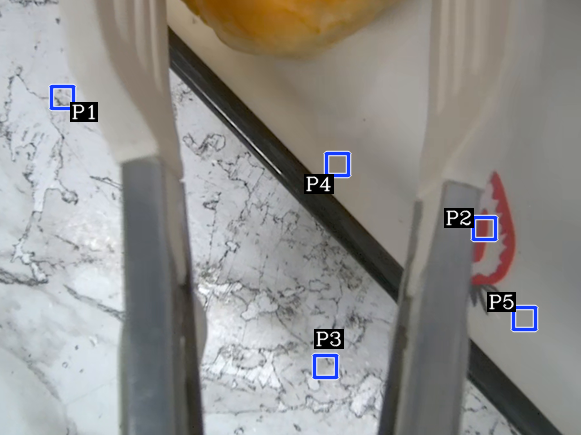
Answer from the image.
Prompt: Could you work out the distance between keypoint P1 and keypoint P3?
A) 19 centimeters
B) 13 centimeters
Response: B) 13 centimeters

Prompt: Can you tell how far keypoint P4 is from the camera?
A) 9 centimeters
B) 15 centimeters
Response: B) 15 centimeters

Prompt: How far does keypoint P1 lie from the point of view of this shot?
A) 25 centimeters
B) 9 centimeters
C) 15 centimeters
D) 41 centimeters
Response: C) 15 centimeters

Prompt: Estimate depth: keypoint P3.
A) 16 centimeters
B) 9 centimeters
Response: A) 16 centimeters

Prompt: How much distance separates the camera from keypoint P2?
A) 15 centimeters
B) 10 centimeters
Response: A) 15 centimeters

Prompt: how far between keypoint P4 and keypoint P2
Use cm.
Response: 5 centimeters

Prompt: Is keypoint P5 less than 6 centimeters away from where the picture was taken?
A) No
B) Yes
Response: A) No

